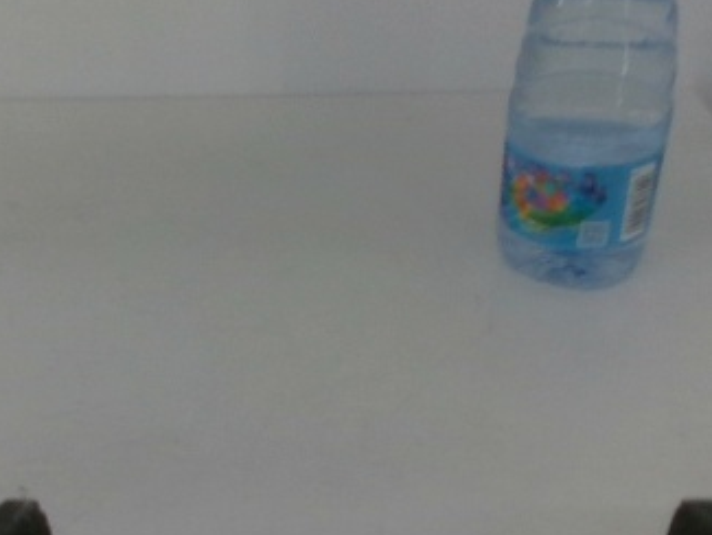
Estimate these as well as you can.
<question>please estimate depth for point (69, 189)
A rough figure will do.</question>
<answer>About 0.52 m.</answer>
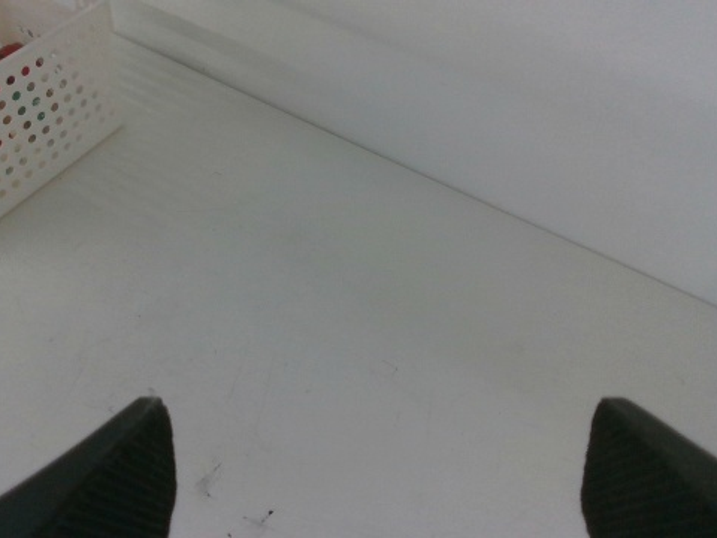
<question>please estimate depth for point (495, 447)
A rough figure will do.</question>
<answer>About 0.52 m.</answer>
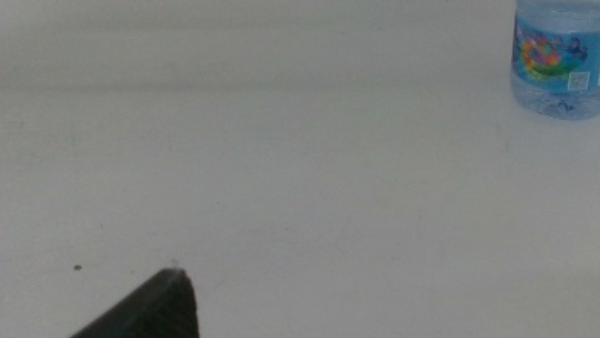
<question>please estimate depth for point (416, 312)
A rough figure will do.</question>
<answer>About 0.32 m.</answer>
